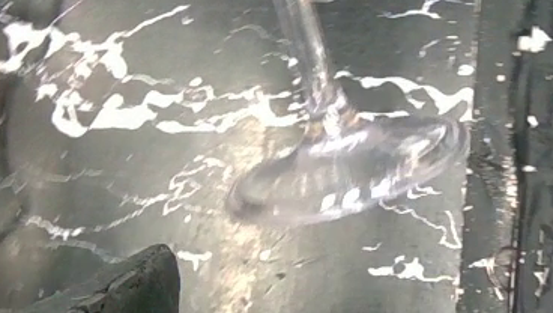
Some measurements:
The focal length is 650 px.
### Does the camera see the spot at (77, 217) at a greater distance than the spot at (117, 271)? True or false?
True.

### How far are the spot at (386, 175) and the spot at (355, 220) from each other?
28 millimetres.

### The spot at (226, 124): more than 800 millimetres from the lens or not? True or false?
False.

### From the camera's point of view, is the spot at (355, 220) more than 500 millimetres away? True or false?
False.

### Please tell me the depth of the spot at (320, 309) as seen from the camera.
316 millimetres.

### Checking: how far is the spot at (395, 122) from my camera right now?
335 millimetres.

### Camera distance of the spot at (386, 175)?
328 millimetres.

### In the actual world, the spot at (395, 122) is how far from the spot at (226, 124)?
88 millimetres.

